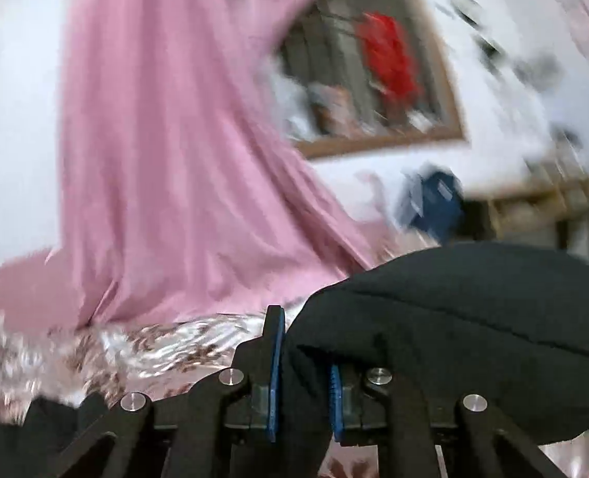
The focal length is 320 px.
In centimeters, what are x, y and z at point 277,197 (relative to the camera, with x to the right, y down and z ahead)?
(-5.4, -13.2, 101.2)

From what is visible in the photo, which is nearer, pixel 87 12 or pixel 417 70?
pixel 87 12

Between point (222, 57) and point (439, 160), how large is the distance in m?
0.98

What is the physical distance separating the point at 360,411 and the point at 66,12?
1.67 metres

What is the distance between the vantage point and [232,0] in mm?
916

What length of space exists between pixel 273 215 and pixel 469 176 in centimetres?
94.5

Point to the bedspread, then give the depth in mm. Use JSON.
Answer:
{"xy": [172, 351], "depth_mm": 727}

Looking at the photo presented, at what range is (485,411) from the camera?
0.193 ft

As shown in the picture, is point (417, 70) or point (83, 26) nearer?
point (83, 26)

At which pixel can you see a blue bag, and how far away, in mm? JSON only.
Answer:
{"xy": [437, 200], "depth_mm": 1065}

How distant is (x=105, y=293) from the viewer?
3.179 ft

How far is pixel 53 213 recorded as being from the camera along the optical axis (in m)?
0.97

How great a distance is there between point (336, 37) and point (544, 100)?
1429 mm

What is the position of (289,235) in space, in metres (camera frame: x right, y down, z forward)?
(-0.017, -0.011, 1.020)

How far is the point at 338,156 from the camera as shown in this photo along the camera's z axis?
1195 millimetres

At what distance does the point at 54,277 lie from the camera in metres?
0.97

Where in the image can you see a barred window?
[364, 75]

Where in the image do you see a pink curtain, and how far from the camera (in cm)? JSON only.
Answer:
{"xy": [172, 142], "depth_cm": 100.0}

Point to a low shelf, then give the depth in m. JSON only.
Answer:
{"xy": [551, 205], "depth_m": 1.014}

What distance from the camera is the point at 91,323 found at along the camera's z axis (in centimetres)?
95.2

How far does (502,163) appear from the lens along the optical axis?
134.3 cm
